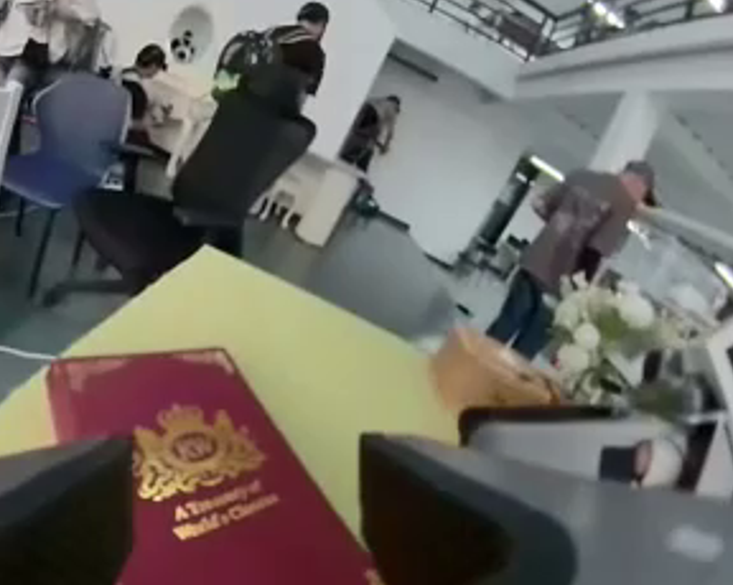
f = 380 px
For the log: distance between the surface at (x=319, y=527) and the surface at (x=482, y=197)? Use inches. Tell me briefly.
Around 240 in, point to point.

What depth would a depth sensor at the camera report for the surface at (x=64, y=255)? Use inches. Tell me briefly.
It's 54 in away.

The surface at (x=164, y=553): less than 20 in from camera? Answer yes or no.
yes

The surface at (x=482, y=197) and the surface at (x=141, y=19): which of them is farther from the lens? Tell me briefly.
I'd go with the surface at (x=482, y=197).

I'm wondering how far the surface at (x=164, y=553) is from the surface at (x=579, y=331). Use inches. Tell me briefly.
About 24 in.

How much distance lies between the surface at (x=64, y=255) and the surface at (x=141, y=19), point to point? Use inches. Tell me briefly.
Roughly 105 in.

depth from camera for the surface at (x=120, y=479)
Use inches. Tell me briefly.
About 3 in.

Which is the more distant of the surface at (x=319, y=527) and the surface at (x=579, y=331)? Tell me briefly.
Looks like the surface at (x=579, y=331).

